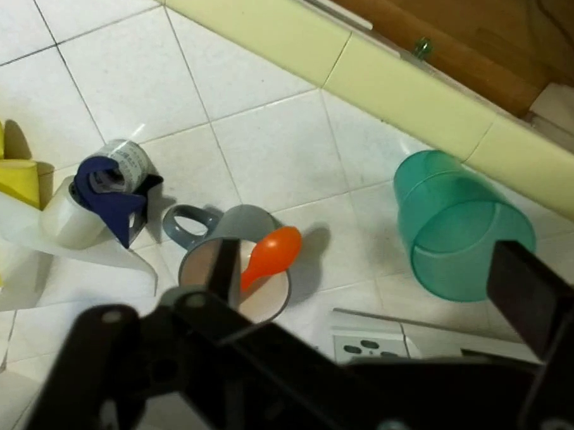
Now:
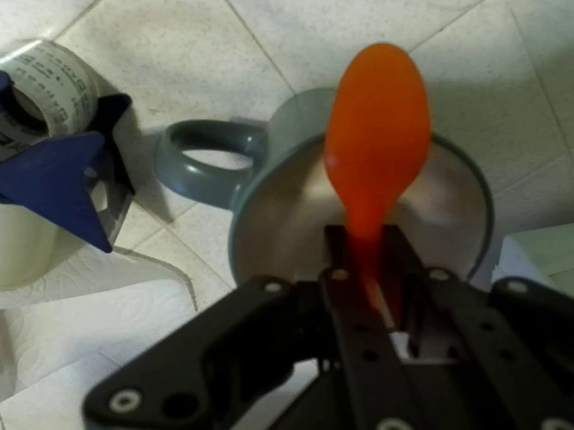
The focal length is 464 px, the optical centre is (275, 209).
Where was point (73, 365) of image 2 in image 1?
[72, 303]
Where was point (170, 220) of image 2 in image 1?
[159, 242]
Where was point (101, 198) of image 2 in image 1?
[131, 220]
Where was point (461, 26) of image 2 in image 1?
[327, 201]
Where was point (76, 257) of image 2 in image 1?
[105, 243]
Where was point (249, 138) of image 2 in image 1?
[210, 219]
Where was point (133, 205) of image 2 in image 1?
[144, 228]
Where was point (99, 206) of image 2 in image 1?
[130, 225]
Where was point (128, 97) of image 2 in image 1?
[162, 178]
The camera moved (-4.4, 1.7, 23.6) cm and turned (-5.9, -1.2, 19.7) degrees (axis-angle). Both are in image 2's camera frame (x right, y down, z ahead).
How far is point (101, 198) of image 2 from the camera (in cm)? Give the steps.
Same point in image 1: (131, 220)
Lens distortion: small
Corrected for the turn = (131, 220) rotated by (5.9, 1.2, -19.7) degrees = (146, 219)
Disparity in x = 146 - 101 = 45 px
Pixels from centre = 146 - 275 = -129 px
Depth = (focal length · move right - pixels from centre · move ahead) / disparity = (464 · (-4.4) - (-129) · 23.6) / 45 = (-2041.6 - (-3044.4)) / 45 = 1002.8 / 45 = 22.3 cm
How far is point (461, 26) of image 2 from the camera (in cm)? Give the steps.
Same point in image 1: (327, 201)
Lens distortion: small
Corrected for the turn = (327, 201) rotated by (5.9, 1.2, -19.7) degrees = (323, 135)
Disparity in x = 323 - 461 = -138 px
Pixels from centre = 323 - 275 = 48 px
Depth = (focal length · move right - pixels from centre · move ahead) / disparity = (464 · (-4.4) - 48 · 23.6) / (-138) = (-2041.6 - 1132.8) / (-138) = -3174.4 / (-138) = 23.0 cm
